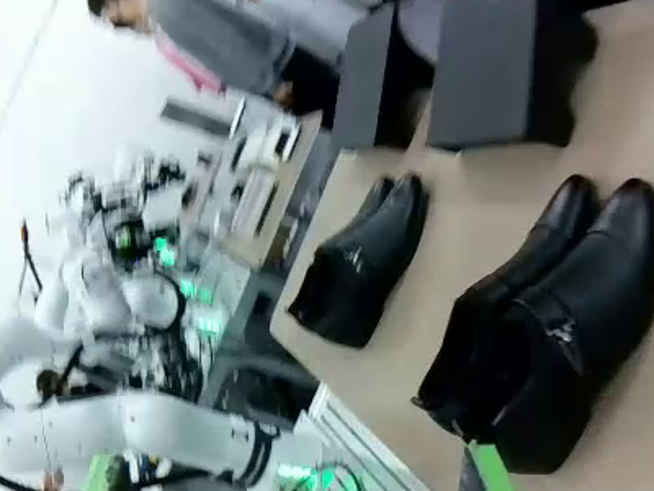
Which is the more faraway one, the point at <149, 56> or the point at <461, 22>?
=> The point at <149, 56>
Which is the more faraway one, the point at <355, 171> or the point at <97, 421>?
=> The point at <355, 171>
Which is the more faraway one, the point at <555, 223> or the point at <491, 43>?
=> The point at <491, 43>
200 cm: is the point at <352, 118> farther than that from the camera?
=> No
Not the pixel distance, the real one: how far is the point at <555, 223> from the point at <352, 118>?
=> 59.3 cm
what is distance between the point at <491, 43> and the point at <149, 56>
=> 474.4 cm
